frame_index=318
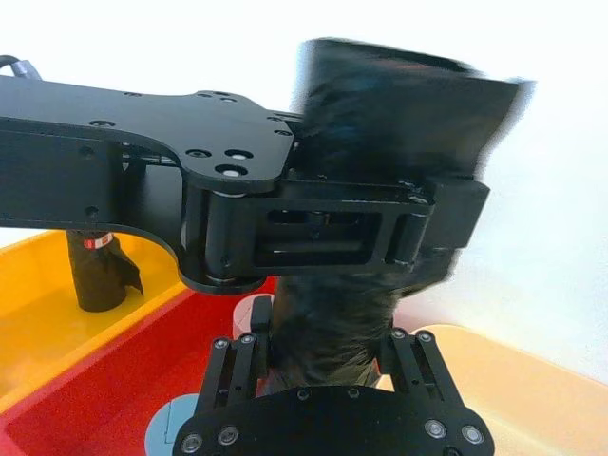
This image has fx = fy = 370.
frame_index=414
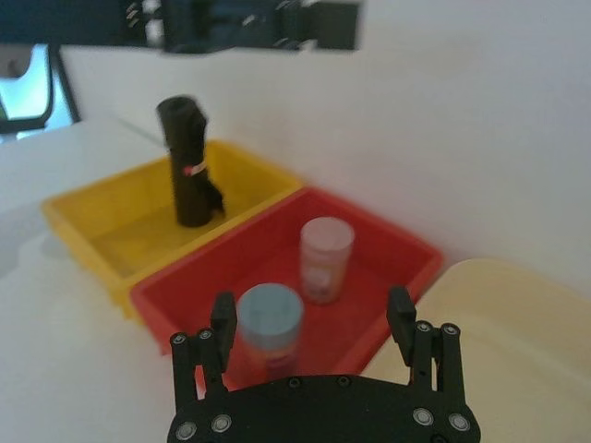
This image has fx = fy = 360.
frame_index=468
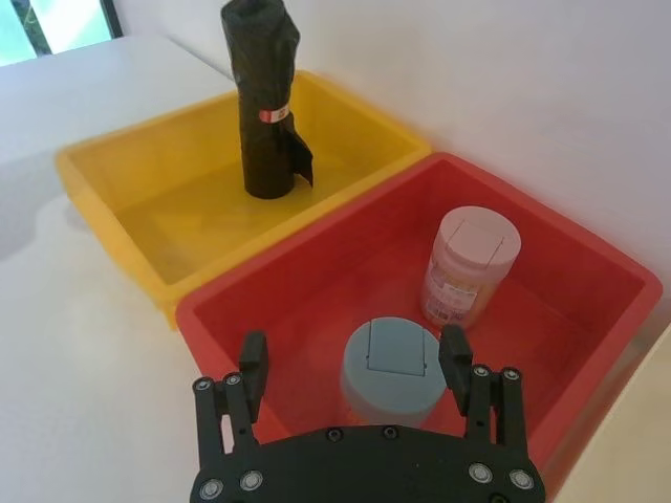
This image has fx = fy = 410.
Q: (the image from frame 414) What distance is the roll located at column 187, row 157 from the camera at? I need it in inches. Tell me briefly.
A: Approximately 15.9 in.
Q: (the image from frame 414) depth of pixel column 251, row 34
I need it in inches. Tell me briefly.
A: Pixel column 251, row 34 sits about 5.5 in away.
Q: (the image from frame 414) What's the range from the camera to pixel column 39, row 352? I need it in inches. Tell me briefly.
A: It's about 13.0 in away.
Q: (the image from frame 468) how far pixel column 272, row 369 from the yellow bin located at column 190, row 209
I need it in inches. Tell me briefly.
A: Looks like 6.8 in.
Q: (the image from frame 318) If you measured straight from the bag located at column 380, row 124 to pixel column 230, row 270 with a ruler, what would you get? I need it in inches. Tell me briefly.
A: I'd say 1.8 in.
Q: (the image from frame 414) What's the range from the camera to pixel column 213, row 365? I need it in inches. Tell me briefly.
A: About 5.3 in.
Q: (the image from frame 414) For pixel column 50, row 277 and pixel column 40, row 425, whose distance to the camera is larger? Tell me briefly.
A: Pixel column 50, row 277 is farther.
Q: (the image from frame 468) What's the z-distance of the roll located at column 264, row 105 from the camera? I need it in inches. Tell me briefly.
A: 12.1 in.
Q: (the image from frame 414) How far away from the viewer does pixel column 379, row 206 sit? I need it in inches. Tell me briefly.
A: 16.6 in from the camera.
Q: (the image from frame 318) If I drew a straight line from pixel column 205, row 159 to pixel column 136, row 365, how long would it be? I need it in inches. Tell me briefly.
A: Somewhere around 10.9 in.
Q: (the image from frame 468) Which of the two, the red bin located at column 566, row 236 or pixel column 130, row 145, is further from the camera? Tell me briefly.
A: Pixel column 130, row 145 is farther.
